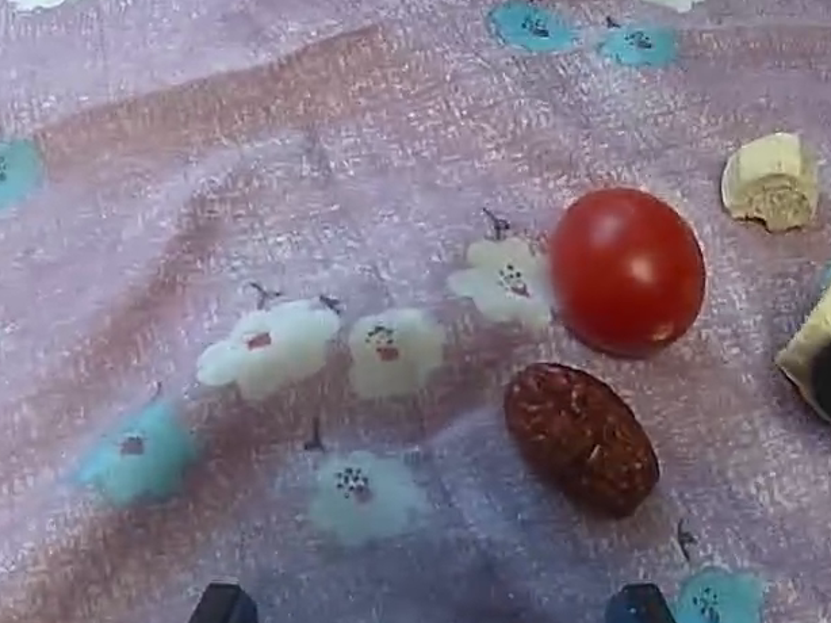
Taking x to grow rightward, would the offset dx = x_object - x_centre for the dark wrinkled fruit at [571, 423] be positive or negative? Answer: positive
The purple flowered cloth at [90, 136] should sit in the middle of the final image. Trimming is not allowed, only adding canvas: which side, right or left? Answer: left
